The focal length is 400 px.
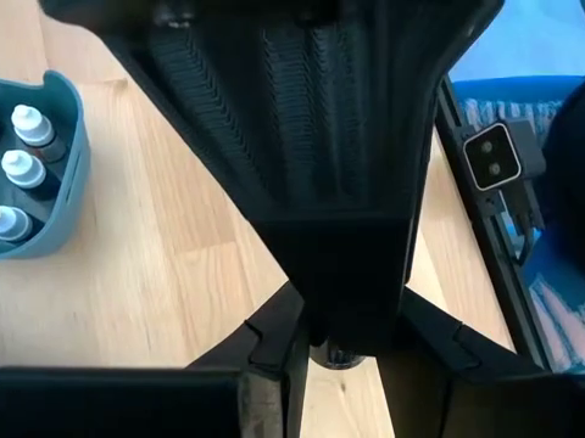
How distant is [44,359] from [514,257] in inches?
13.43

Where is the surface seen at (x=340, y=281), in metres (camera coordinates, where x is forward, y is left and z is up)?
(0.071, -0.009, -0.011)

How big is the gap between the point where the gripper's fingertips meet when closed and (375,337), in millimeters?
25

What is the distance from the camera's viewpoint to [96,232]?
25.3cm

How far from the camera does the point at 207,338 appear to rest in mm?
251

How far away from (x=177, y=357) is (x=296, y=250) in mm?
209

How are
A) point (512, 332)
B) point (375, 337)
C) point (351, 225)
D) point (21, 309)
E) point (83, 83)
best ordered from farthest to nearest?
point (512, 332), point (83, 83), point (21, 309), point (375, 337), point (351, 225)

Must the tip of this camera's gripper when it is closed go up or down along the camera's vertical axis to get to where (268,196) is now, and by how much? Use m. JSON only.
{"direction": "up", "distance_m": 0.024}

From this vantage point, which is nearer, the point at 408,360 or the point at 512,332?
the point at 408,360

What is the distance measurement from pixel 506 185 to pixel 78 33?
13.30 inches

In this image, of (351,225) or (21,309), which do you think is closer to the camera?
(351,225)

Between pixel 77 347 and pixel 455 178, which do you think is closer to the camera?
pixel 77 347

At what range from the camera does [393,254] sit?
66 millimetres

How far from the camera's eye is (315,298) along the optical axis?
0.247ft

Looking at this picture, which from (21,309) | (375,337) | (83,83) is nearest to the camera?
(375,337)

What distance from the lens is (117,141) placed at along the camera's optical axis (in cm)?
27.2

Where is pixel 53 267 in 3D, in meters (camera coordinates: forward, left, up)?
(0.242, 0.146, -0.029)

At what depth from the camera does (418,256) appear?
0.301 metres

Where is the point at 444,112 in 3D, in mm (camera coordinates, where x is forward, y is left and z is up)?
(336, -131, 92)

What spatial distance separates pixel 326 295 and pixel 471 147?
0.295m

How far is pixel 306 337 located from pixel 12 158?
20.4 centimetres

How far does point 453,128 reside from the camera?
0.334 metres

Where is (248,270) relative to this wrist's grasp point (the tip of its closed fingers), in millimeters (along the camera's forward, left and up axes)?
(159, 43, -15)

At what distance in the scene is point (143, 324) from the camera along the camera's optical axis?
0.245m

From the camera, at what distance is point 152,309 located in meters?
0.248

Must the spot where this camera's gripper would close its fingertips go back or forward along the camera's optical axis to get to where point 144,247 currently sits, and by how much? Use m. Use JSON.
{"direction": "forward", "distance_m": 0.148}

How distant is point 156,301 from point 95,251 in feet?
0.163
